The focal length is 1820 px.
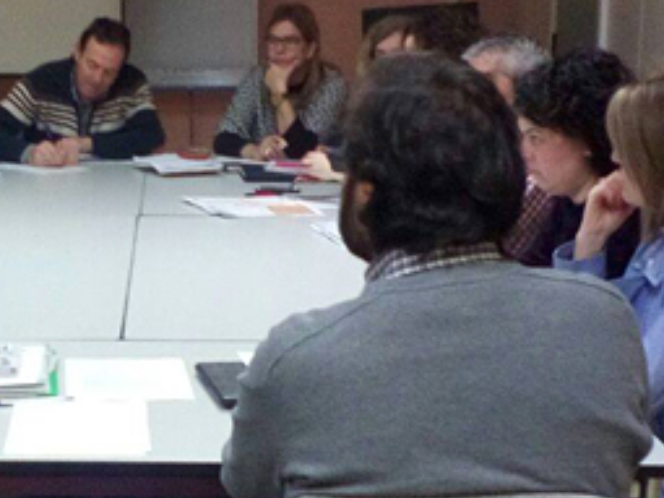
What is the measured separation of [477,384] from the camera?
6.36ft

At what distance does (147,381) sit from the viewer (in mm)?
2722

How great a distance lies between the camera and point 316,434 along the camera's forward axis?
195 cm

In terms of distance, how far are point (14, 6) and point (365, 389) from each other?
6.16 metres

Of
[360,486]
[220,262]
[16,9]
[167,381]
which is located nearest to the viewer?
[360,486]

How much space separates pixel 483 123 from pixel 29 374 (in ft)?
3.07

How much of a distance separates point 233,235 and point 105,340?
1272mm

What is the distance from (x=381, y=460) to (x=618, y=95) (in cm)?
116

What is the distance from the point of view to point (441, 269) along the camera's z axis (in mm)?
2029

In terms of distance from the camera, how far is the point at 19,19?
308 inches

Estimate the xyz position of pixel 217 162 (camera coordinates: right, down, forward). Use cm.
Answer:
(-36, -27, 580)

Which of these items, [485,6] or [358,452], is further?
[485,6]

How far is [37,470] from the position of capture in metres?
2.32

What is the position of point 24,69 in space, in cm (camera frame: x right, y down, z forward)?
(-133, -79, 788)

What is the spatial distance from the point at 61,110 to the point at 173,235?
1.89m

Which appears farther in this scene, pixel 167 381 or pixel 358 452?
pixel 167 381

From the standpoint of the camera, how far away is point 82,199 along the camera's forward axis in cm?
498

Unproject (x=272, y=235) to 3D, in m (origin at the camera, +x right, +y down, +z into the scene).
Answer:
(-0.14, -0.03, 4.31)

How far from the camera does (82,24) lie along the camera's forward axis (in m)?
7.83

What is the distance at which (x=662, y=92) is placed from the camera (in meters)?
2.85

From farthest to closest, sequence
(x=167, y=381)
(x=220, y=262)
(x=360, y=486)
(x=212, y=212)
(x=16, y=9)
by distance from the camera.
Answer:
(x=16, y=9)
(x=212, y=212)
(x=220, y=262)
(x=167, y=381)
(x=360, y=486)

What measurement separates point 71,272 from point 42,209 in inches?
40.7
